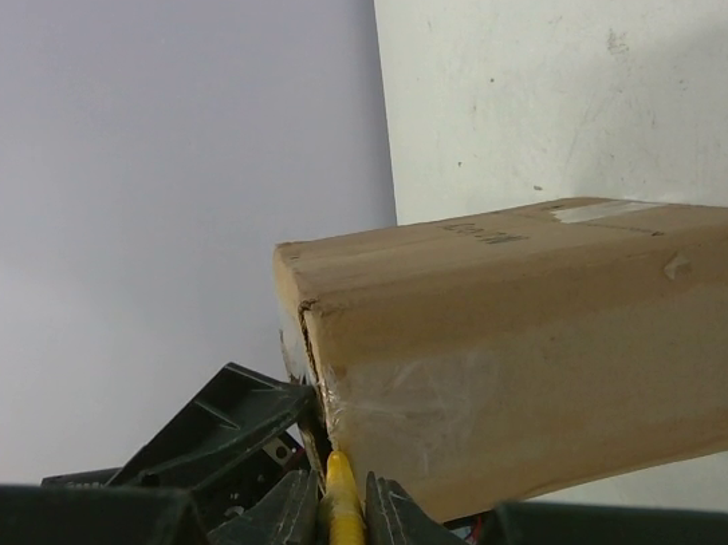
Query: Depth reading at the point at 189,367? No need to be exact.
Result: About 29 inches
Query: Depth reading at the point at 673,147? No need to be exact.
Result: About 11 inches
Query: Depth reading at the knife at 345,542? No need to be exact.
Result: About 4 inches
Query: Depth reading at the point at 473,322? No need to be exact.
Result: About 7 inches
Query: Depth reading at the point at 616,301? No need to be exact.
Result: About 7 inches
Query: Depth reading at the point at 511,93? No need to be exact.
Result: About 16 inches
